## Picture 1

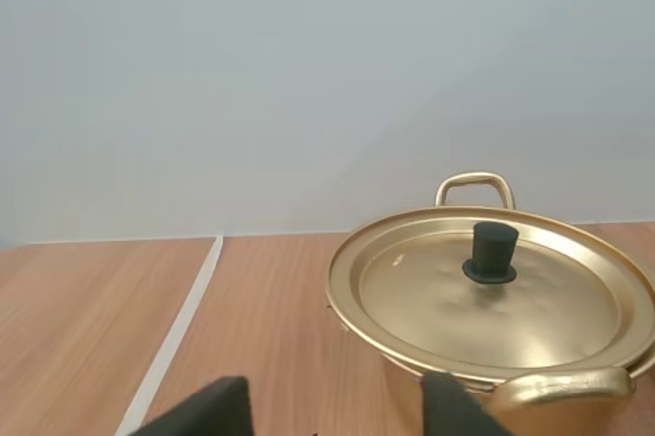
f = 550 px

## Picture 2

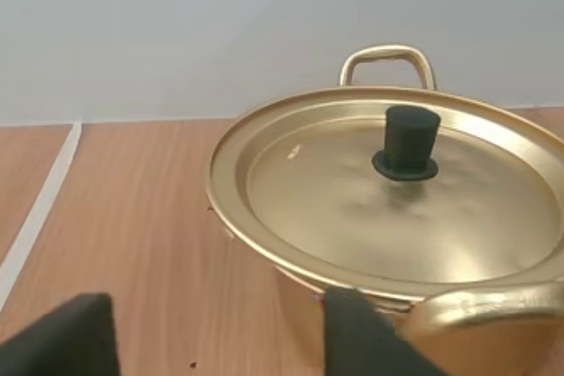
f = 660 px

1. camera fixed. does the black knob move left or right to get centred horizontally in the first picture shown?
left
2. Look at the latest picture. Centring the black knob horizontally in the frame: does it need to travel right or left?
left
